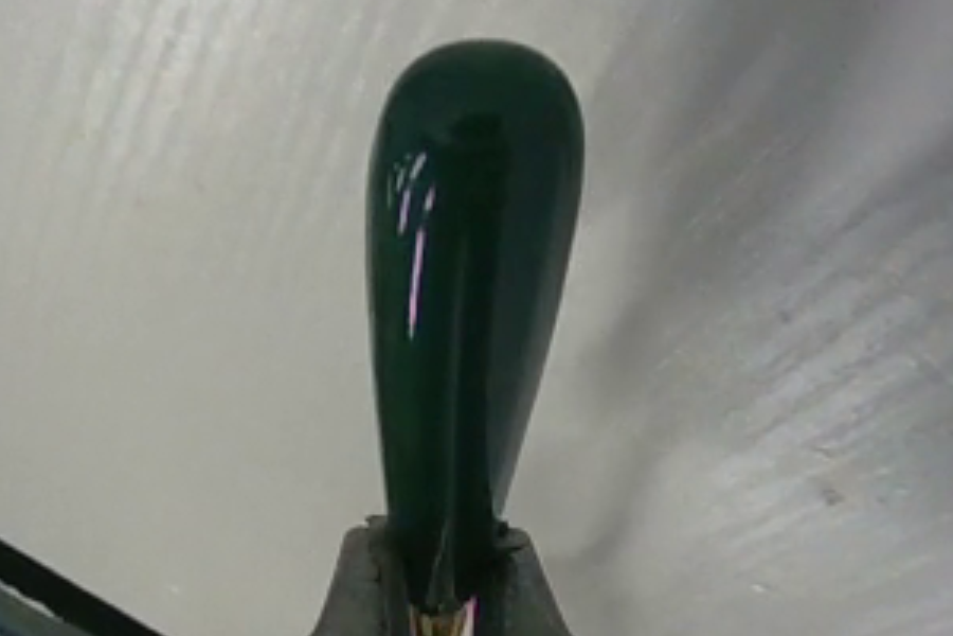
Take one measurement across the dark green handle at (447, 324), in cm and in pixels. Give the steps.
True size ≈ 1.4 cm
Edge pixels: (372, 319), (550, 331)
Apparent size = √((550 − 372)² + (331 − 319)²) = 178 px
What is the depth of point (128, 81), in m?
0.150
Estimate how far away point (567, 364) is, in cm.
15.7
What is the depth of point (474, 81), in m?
0.082
